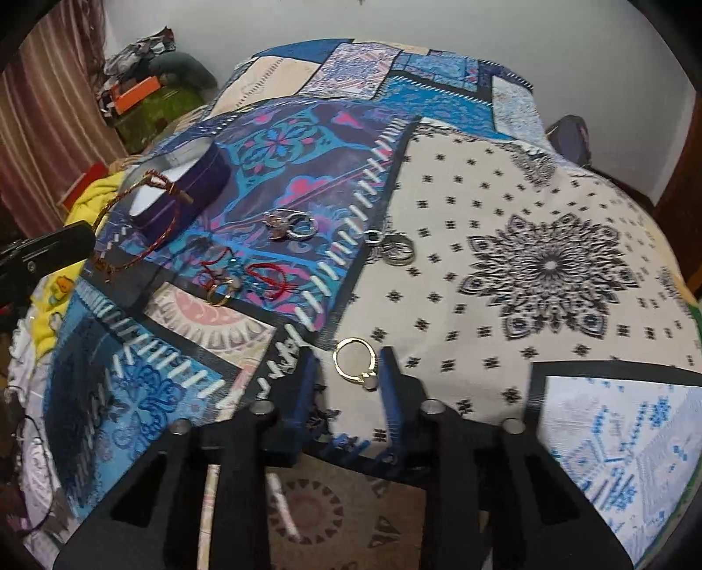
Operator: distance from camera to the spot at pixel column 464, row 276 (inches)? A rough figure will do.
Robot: Roughly 5 in from the viewpoint.
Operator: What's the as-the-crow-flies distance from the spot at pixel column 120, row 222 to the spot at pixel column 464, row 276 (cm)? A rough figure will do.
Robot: It comes to 30 cm.
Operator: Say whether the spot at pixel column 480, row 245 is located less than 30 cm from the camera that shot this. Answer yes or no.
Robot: Yes.
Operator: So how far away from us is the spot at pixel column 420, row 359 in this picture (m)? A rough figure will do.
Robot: Maybe 0.11 m.
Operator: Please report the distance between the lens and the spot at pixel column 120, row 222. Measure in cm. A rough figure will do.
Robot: The spot at pixel column 120, row 222 sits about 20 cm away.
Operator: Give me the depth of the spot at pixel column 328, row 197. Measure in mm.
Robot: Its depth is about 174 mm.
